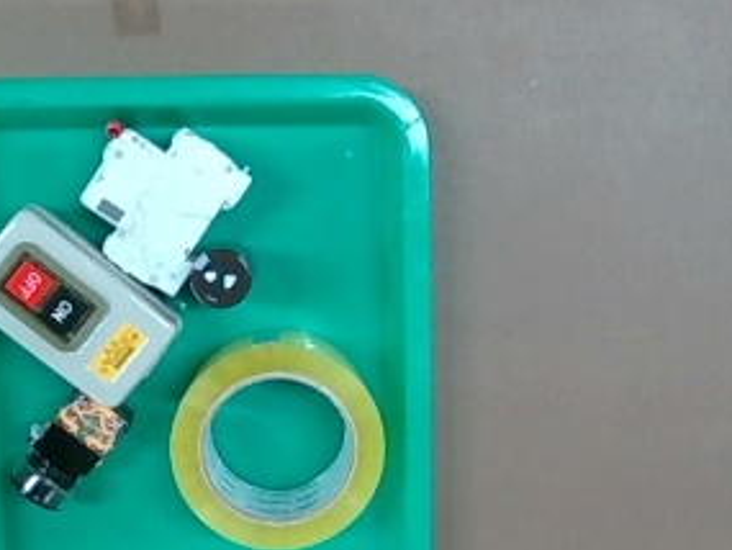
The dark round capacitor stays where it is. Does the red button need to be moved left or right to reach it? right
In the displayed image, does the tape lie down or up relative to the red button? down
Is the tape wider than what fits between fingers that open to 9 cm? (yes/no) yes
